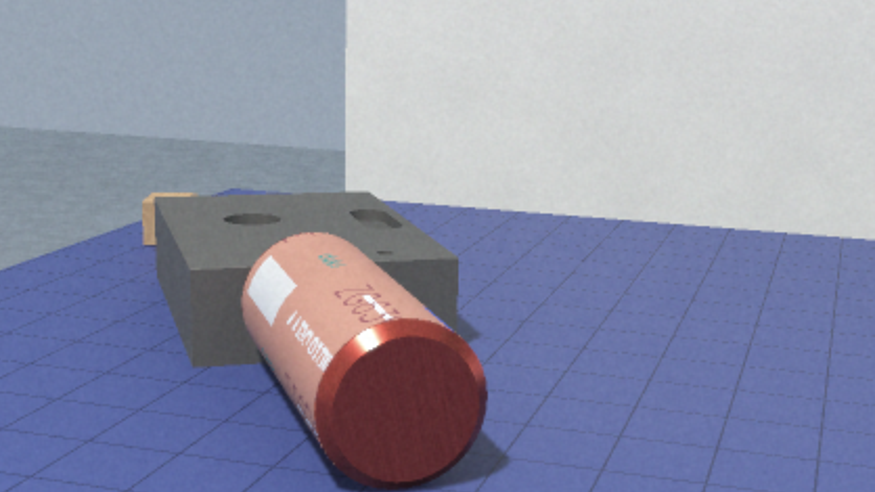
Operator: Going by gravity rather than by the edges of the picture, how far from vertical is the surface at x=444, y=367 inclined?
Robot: 0 degrees
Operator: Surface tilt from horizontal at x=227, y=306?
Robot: 90 degrees
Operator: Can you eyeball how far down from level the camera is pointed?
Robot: 12 degrees
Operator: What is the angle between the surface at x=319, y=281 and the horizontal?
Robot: 26 degrees
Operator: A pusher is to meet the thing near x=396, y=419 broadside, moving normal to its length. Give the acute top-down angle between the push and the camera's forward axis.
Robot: 73 degrees
